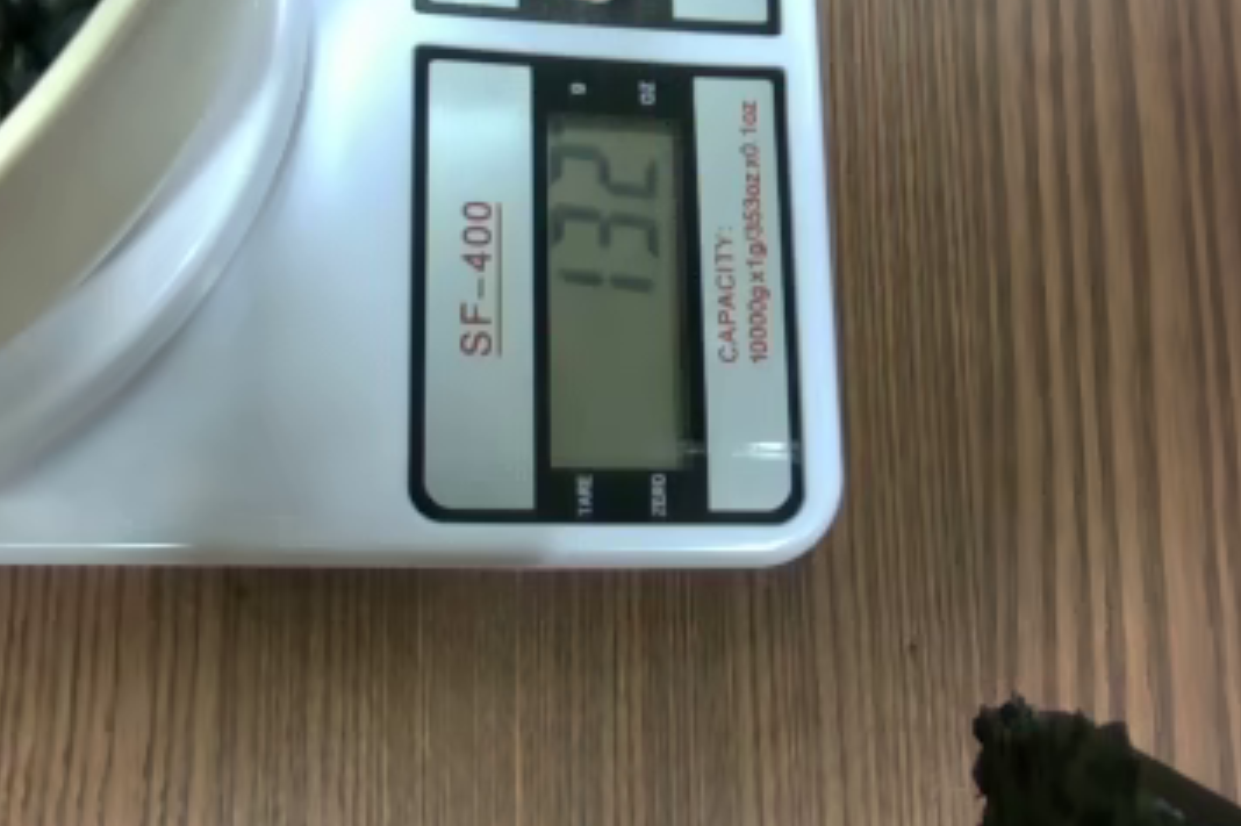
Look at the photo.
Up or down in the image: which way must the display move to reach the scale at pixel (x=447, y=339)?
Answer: Down
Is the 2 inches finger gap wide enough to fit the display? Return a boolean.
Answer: True
